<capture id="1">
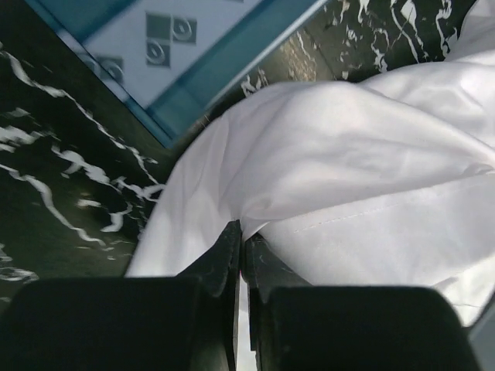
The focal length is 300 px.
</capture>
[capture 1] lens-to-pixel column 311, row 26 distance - 8.5 inches.
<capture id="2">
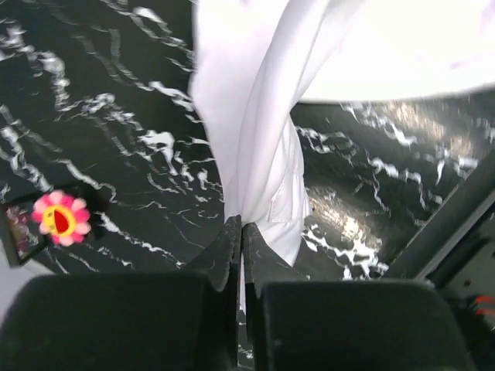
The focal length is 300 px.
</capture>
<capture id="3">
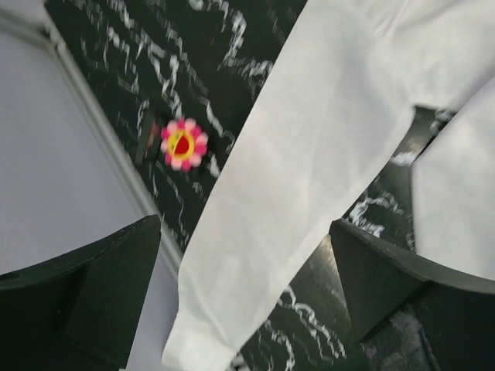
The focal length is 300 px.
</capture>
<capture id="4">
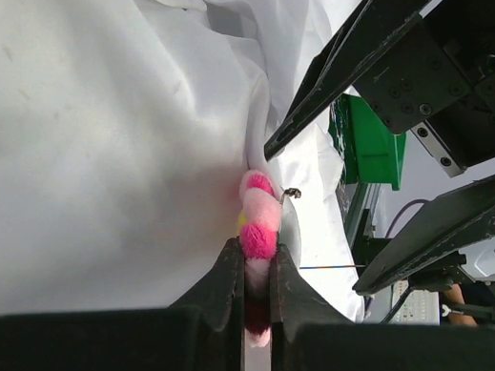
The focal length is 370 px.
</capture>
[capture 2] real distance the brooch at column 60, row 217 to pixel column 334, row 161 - 12.4 inches.
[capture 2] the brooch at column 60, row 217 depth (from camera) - 13.6 inches.
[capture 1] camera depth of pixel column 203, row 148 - 7.9 inches.
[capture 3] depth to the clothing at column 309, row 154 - 14.8 inches.
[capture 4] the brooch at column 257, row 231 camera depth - 4.8 inches.
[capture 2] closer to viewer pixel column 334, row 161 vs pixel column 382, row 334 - Pixel column 382, row 334.
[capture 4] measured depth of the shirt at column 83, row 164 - 5.0 inches.
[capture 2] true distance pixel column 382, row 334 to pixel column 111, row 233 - 15.4 inches.
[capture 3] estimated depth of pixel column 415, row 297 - 2.9 inches.
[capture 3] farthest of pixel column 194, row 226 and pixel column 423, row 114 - Pixel column 194, row 226.
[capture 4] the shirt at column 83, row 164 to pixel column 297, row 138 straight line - 7.8 inches.
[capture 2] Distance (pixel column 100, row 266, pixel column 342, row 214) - 12.1 inches.
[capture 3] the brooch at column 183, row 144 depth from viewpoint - 15.7 inches.
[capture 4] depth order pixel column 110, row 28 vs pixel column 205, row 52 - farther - Pixel column 205, row 52.
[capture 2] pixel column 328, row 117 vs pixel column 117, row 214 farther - Pixel column 117, row 214.
